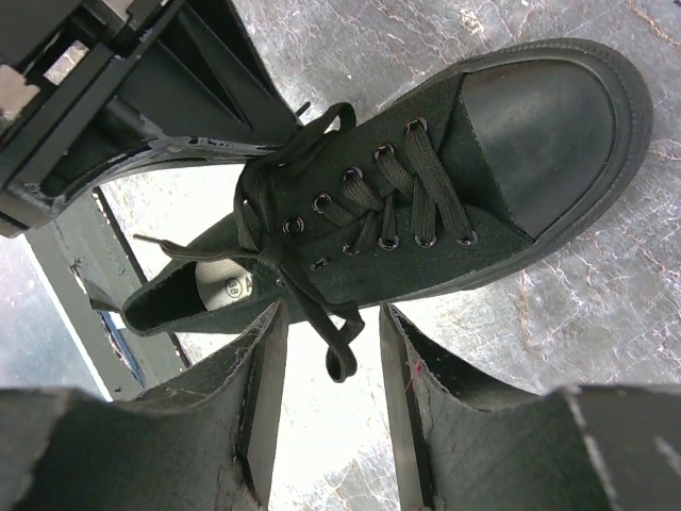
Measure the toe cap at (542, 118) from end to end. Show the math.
Actual size ~ 5.0 cm
Edges: (518, 63), (578, 198)
Size in pixels = sqrt((578 - 518)**2 + (198 - 63)**2) = 148 px
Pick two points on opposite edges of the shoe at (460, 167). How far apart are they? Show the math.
Actual size ~ 22.4 cm
Edges: (194, 331), (630, 63)
Size in pixels = sqrt((630 - 194)**2 + (331 - 63)**2) = 512 px
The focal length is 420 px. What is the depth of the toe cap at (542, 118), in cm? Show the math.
Distance from the camera = focal length * actual size / size in pixels = 420 * 5.0 / 148 = 14.2 cm
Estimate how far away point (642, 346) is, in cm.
18.2
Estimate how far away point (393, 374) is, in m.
0.11
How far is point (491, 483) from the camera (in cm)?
5.2
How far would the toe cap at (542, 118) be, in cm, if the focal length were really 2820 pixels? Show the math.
Distance from the camera = focal length * actual size / size in pixels = 2820 * 5.0 / 148 = 95.3 cm
